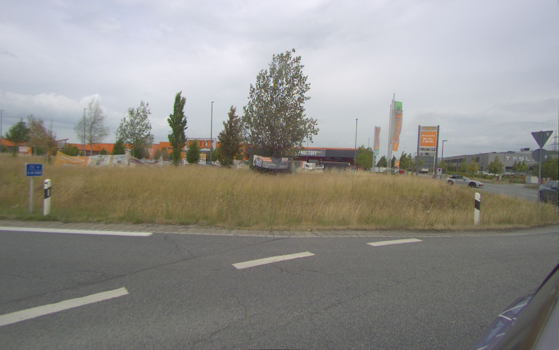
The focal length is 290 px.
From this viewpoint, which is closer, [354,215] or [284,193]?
[354,215]

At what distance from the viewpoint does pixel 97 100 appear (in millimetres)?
36168

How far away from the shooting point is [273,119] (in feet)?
86.0

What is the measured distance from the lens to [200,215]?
26.3 feet

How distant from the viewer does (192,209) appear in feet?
31.2

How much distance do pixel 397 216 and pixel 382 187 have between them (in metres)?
5.19

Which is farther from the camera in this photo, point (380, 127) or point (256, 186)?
point (380, 127)

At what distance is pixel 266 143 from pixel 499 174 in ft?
238

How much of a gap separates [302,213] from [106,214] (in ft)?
17.9

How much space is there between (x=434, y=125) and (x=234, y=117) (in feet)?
81.7

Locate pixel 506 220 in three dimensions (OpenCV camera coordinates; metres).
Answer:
(7.15, 1.44, 8.96)

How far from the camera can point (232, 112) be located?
1147 inches

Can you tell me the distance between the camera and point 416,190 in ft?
44.3

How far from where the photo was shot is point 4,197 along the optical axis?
11170 mm

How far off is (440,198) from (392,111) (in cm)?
2317

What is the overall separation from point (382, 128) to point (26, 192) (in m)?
55.3

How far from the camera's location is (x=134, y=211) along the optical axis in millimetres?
8299

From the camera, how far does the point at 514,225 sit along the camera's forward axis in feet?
27.5

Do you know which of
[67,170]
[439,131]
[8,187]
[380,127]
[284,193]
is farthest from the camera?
[380,127]

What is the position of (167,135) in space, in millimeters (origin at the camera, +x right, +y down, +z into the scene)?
(-9417, -3014, 25150)

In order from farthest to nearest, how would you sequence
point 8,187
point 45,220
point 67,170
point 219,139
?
point 219,139 > point 67,170 > point 8,187 > point 45,220

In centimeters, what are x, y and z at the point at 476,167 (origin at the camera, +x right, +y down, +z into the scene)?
(5021, -94, 7246)
